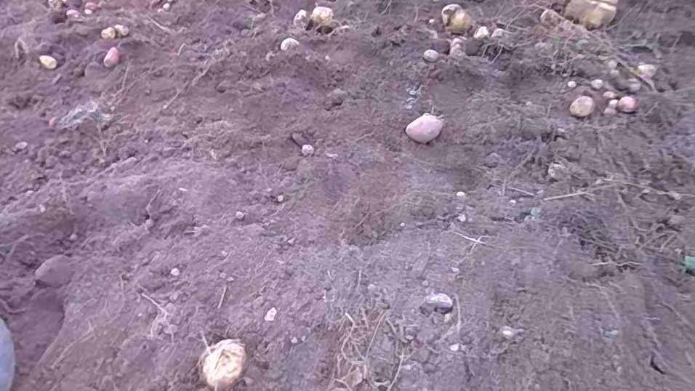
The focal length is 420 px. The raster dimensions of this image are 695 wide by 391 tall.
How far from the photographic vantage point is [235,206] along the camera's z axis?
0.689 metres

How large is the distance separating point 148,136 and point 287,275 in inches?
21.52

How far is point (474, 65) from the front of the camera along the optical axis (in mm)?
1094

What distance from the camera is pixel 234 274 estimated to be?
0.551 meters

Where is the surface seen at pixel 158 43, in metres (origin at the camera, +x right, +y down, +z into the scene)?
(-0.563, -0.453, 1.248)

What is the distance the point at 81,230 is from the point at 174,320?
0.274 metres

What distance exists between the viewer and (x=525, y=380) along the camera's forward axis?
42.9 centimetres

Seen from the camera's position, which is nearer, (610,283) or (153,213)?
(610,283)

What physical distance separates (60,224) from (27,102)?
630 millimetres

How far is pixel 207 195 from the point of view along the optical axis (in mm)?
686

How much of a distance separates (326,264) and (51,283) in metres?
0.361

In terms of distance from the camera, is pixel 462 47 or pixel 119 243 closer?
pixel 119 243

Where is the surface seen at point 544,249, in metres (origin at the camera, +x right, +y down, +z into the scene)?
(0.275, 0.075, 0.584)

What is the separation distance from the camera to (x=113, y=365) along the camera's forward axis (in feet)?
1.611

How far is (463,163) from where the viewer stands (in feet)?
2.746

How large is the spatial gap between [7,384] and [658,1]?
1.848 meters

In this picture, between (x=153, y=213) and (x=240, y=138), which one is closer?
(x=153, y=213)

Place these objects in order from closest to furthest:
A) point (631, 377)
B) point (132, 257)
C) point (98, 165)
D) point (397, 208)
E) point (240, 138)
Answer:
point (631, 377), point (132, 257), point (397, 208), point (240, 138), point (98, 165)

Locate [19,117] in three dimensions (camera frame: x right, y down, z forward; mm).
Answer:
(-791, -189, 1015)

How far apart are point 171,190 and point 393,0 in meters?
1.173

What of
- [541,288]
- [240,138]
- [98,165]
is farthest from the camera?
[98,165]

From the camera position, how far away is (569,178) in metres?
0.763

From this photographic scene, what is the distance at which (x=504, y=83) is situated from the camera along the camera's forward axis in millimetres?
1076
